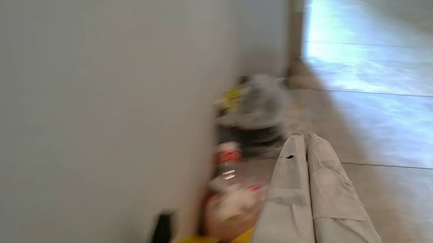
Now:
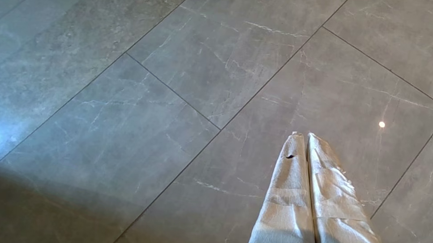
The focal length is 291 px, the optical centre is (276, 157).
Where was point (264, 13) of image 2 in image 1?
[308, 111]
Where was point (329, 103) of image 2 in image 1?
[361, 178]
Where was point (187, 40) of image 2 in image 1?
hidden
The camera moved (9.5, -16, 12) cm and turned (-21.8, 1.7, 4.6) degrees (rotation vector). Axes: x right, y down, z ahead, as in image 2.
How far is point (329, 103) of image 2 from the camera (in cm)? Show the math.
Same point in image 1: (361, 178)
Lens distortion: small
With the camera's turn undone = (361, 178) rotated by (21.8, -1.7, -4.6) degrees = (353, 58)
Disparity in y = 58 - 103 = -45 px
Pixels from centre = 58 - 157 = -99 px
Depth = (focal length × move down - pixels from centre × move ahead) / disparity = (291 × (-16) - (-99) × 12) / (-45) = (-4656 - (-1188)) / (-45) = -3468 / (-45) = 77.1 cm
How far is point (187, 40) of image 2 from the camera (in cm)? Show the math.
Same point in image 1: hidden, so can't triangulate
Depth ≈ 82.9 cm
